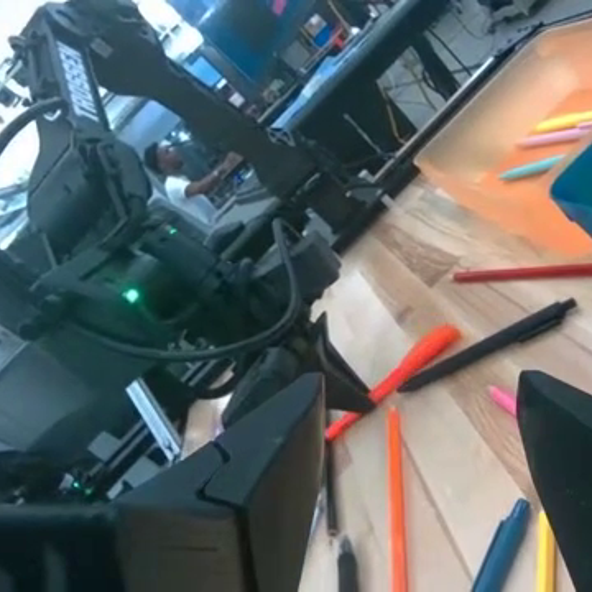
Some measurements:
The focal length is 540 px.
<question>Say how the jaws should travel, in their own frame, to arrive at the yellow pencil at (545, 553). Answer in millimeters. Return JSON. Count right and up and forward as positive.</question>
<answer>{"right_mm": 66, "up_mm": -132, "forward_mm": 85}</answer>
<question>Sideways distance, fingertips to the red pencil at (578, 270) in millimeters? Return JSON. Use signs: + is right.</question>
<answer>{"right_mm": 125}</answer>
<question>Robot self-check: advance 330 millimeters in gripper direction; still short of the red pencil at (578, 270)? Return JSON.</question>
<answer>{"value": false}</answer>
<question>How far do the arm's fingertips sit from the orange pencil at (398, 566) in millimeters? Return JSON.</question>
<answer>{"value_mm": 221}</answer>
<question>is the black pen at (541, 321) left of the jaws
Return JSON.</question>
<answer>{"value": false}</answer>
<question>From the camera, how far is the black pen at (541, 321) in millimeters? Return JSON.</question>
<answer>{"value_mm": 341}</answer>
